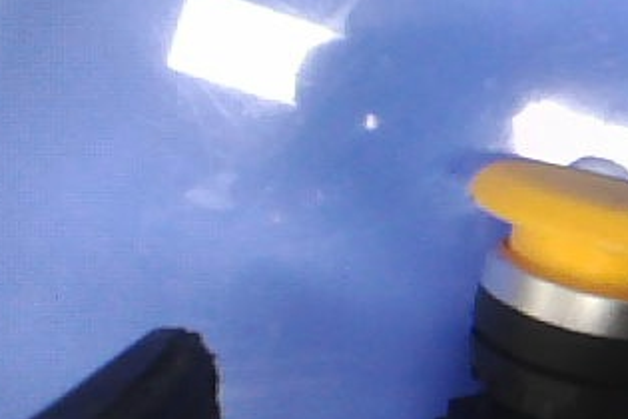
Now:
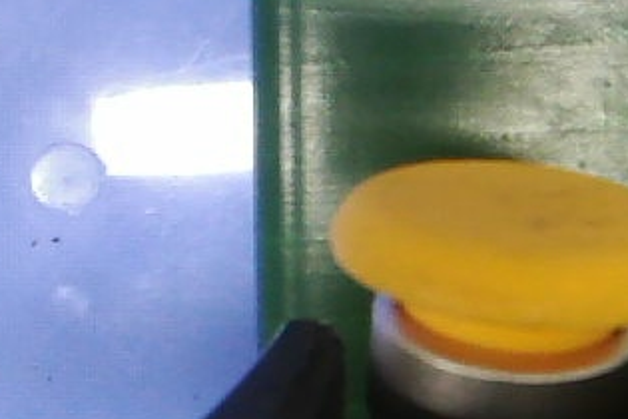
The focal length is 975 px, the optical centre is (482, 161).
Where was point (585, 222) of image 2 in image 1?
moved
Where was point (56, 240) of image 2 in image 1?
hidden
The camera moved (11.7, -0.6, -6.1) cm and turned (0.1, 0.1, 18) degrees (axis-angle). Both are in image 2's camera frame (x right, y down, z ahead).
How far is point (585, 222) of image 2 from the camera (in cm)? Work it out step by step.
Same point in image 1: it moved, so can't triangulate
Estimated depth ≈ 11.7 cm
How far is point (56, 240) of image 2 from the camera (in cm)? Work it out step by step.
Same point in image 1: hidden, so can't triangulate
Estimated depth ≈ 22.9 cm
